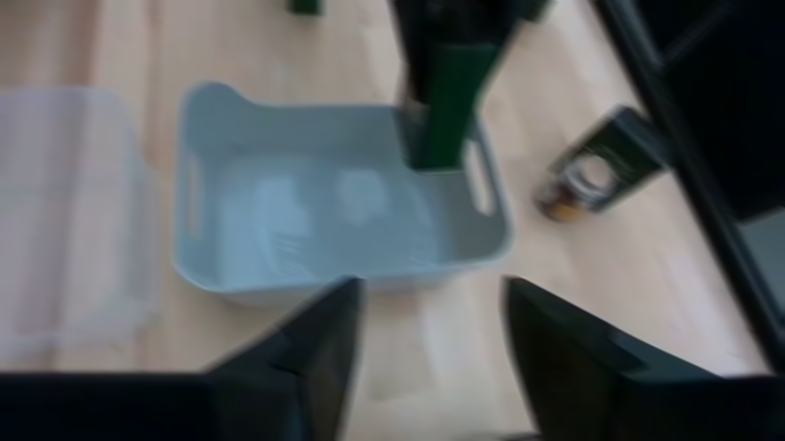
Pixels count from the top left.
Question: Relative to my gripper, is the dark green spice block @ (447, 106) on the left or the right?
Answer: right

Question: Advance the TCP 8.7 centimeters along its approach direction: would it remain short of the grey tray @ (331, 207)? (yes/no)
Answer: yes

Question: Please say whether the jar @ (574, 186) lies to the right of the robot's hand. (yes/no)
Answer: yes

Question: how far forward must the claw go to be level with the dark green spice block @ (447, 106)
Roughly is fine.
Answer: 11 centimeters

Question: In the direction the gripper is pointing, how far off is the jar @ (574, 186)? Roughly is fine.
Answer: 21 centimeters

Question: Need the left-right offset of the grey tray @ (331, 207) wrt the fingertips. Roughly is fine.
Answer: left 6 centimeters

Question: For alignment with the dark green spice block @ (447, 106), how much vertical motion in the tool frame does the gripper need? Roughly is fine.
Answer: up 4 centimeters

